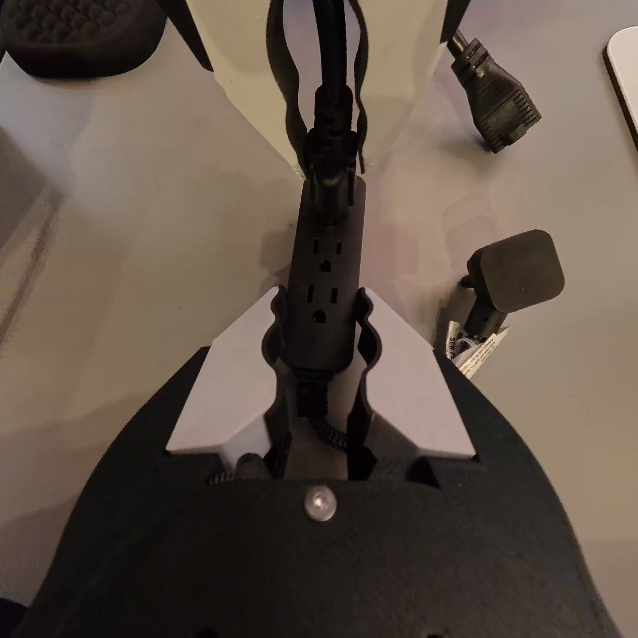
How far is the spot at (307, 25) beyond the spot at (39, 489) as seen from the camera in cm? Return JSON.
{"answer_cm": 8.8}
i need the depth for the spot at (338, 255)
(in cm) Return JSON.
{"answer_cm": 14.6}
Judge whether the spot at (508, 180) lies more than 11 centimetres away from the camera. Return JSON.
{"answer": true}
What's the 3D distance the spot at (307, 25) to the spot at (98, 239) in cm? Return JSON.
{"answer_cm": 24.9}
